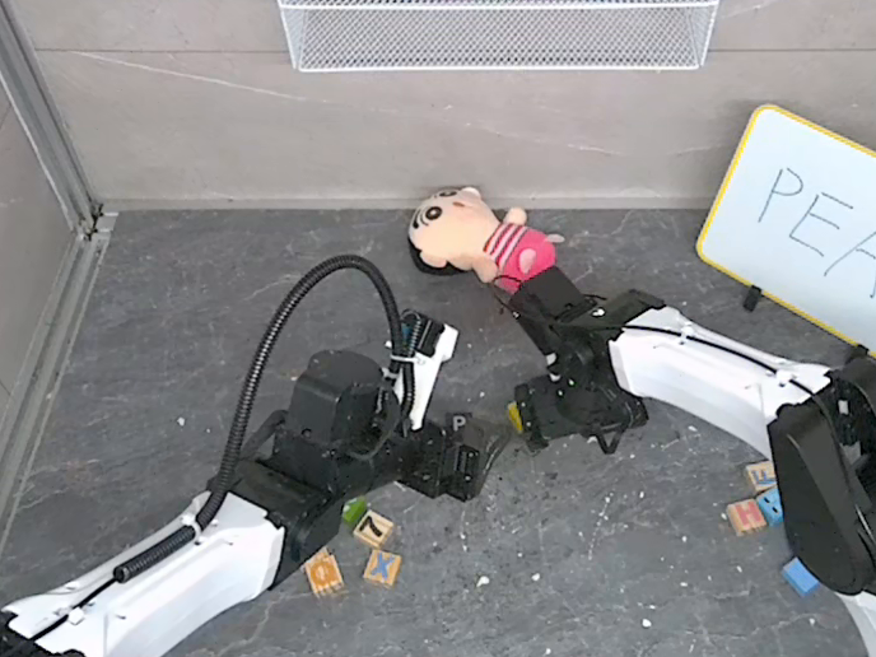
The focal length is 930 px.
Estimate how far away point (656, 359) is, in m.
0.706
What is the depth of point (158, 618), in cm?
51.2
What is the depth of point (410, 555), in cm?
92.6
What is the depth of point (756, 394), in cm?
62.5
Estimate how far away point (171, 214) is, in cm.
122.8
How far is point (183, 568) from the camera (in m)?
0.541
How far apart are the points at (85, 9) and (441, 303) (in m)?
0.523
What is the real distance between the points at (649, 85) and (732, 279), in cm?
25.7
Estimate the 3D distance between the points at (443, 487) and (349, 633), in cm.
21.8
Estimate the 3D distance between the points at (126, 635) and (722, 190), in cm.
83.6
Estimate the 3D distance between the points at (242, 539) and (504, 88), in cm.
69.6
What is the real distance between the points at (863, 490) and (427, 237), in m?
0.634
